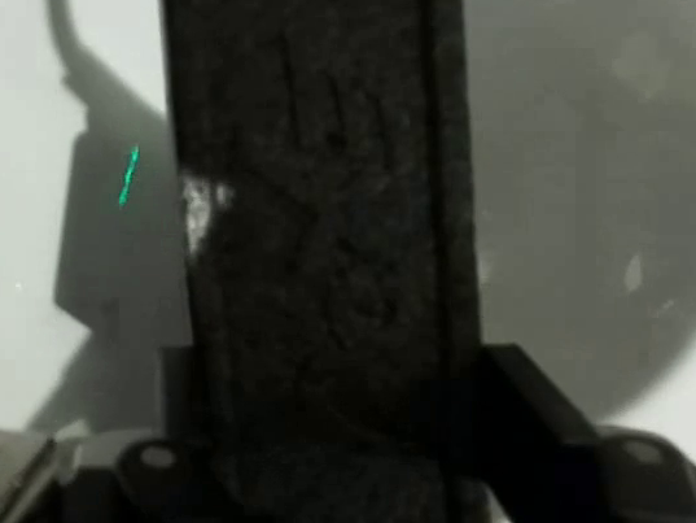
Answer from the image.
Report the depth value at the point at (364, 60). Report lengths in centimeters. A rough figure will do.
15cm
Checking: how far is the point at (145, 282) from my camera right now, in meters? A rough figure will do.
0.23m
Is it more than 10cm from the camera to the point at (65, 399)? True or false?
true
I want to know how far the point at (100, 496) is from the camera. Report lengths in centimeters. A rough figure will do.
12cm
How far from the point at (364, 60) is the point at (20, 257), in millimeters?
112mm
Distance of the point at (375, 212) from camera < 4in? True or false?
false
